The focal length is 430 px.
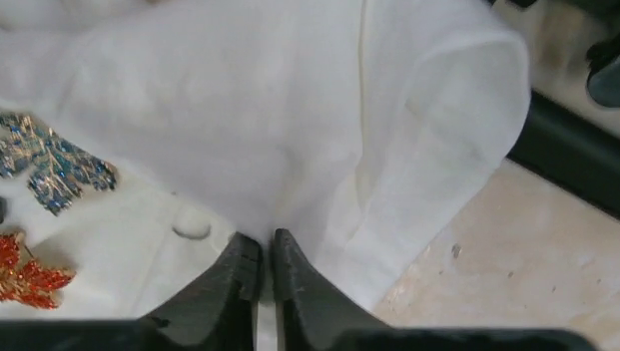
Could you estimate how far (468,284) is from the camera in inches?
7.60

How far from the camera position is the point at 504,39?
134 mm

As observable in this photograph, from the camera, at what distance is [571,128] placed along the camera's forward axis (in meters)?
0.157

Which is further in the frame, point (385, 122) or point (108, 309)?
point (108, 309)

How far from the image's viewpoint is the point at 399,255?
166 millimetres

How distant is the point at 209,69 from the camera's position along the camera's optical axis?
0.145 meters

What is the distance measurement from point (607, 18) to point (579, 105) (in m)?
0.038

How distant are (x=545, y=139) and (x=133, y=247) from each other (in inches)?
6.56

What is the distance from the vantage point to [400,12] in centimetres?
14.0

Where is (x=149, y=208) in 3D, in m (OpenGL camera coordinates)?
(-0.067, -0.014, -0.175)

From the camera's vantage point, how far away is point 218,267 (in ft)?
0.339

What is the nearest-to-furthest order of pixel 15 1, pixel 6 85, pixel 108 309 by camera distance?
pixel 6 85, pixel 15 1, pixel 108 309

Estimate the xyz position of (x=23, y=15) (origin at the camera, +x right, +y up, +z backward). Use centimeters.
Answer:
(-11.4, 6.4, -16.2)

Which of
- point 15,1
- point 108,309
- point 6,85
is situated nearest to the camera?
point 6,85

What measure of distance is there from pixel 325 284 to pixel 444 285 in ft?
0.379

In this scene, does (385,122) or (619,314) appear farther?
(619,314)

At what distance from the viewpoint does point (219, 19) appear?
0.143m

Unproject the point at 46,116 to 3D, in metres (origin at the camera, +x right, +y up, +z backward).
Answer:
(-0.086, 0.019, -0.135)

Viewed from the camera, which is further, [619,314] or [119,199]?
[619,314]

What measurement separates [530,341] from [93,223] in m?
0.177

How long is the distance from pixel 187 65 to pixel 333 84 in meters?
0.050

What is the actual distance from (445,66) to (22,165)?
15.9cm

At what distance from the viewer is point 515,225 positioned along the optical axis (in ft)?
0.616
